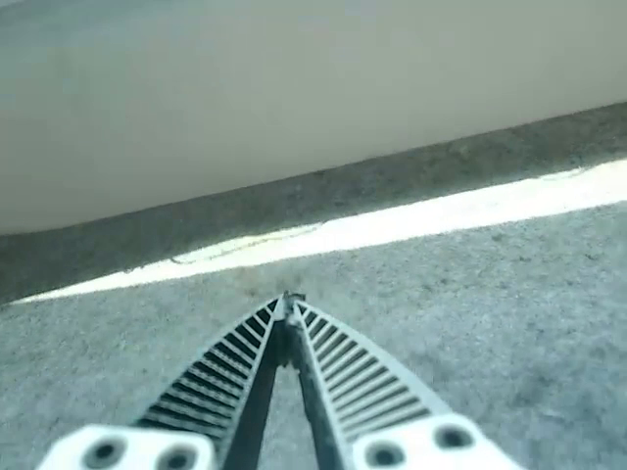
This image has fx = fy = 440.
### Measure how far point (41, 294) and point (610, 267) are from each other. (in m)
0.491 m.

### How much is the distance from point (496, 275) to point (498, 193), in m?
0.104 m.

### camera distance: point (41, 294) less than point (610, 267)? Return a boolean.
False

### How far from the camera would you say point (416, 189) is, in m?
0.425 m.

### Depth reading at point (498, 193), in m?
0.391 m.

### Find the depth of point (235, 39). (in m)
0.422 m.

